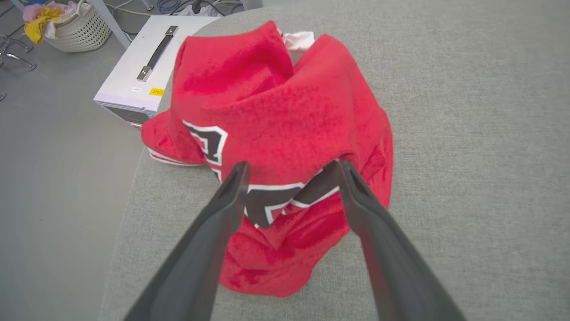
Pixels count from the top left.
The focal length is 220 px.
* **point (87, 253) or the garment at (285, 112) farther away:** Point (87, 253)
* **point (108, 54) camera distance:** 928 millimetres
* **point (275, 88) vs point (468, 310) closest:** Point (275, 88)
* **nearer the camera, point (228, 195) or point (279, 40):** Point (228, 195)
